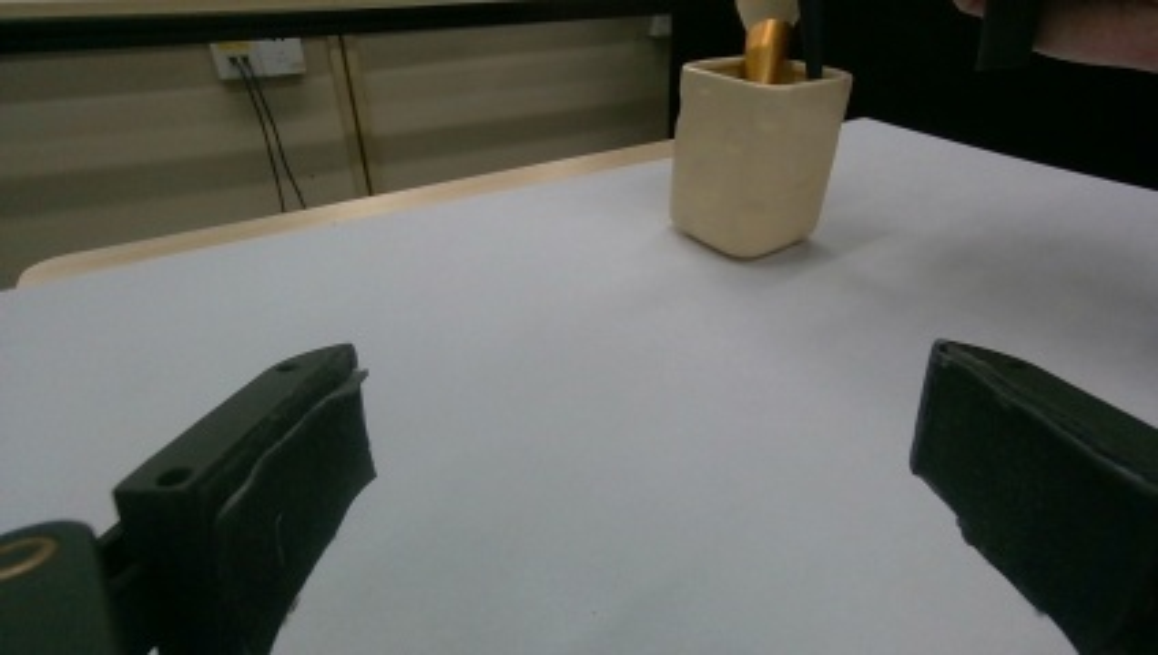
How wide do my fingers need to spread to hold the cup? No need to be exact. About 9 centimetres.
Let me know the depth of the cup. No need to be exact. About 33 centimetres from the camera.
